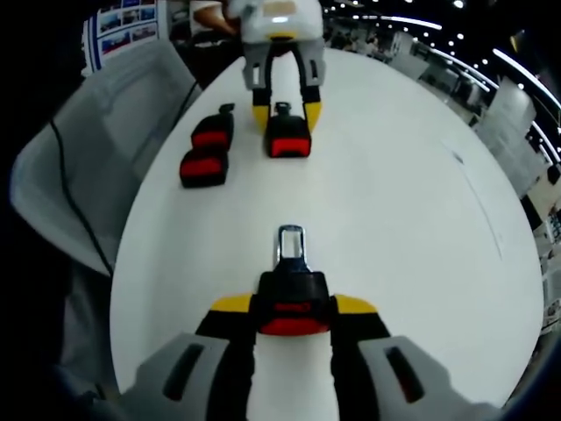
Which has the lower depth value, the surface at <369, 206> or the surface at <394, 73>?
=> the surface at <369, 206>
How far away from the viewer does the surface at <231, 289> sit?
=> 5 inches
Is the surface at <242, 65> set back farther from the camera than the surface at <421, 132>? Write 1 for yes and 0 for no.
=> 1
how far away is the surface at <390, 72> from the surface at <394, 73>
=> 2 inches
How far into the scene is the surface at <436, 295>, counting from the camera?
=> 5 inches
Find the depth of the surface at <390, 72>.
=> 30 inches
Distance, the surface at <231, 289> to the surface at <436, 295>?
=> 8 inches
